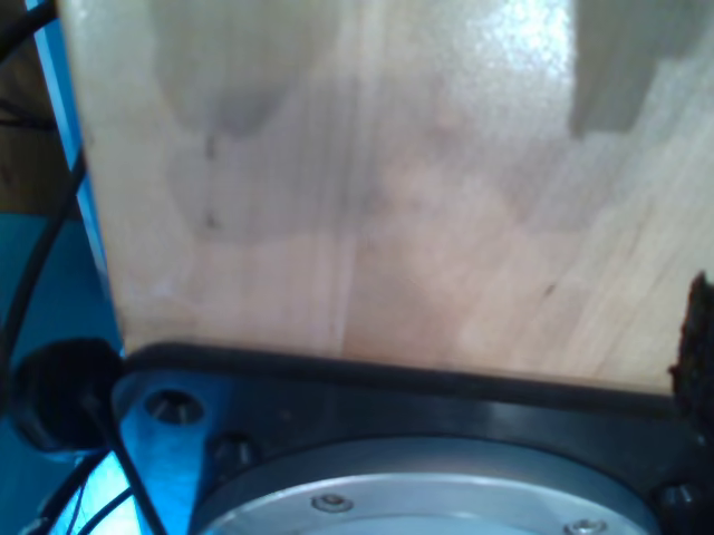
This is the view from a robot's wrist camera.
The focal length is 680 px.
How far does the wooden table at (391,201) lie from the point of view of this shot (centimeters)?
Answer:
10.9 cm
